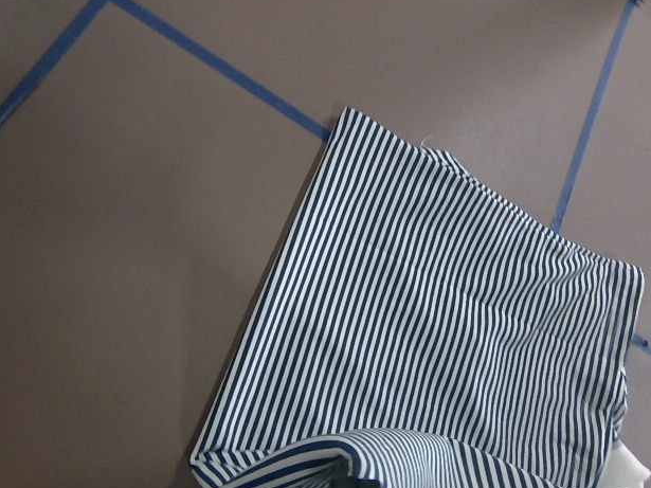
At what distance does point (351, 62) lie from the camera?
1.309 feet

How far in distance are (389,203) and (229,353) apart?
0.534 ft

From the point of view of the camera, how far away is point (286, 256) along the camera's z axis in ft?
1.149

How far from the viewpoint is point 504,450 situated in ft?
1.227

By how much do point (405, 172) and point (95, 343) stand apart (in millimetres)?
253

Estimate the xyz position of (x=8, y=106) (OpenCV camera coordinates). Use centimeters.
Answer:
(-20.2, -8.8, 31.1)

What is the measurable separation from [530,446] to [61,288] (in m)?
0.356

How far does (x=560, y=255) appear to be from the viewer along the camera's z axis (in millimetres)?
422

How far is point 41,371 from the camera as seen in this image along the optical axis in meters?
0.290

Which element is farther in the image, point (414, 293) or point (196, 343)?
point (414, 293)

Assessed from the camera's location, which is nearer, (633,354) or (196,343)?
(196,343)

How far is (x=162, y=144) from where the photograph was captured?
1.110ft

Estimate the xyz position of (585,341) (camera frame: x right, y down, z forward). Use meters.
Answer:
(0.220, 0.082, 0.417)

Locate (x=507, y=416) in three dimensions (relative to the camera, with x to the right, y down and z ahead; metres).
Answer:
(0.140, 0.133, 0.381)

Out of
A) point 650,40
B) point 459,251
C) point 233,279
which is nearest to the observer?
point 233,279

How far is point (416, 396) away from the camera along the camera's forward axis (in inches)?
14.15

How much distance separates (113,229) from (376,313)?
19.1 cm

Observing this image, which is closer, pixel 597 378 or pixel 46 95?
pixel 46 95

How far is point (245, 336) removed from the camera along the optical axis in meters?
0.330

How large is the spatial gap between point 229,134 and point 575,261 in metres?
0.308

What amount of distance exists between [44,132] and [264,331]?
0.631 ft

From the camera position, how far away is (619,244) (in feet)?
1.505

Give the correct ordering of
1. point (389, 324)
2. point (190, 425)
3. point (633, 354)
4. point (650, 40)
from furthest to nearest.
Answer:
point (650, 40)
point (633, 354)
point (389, 324)
point (190, 425)
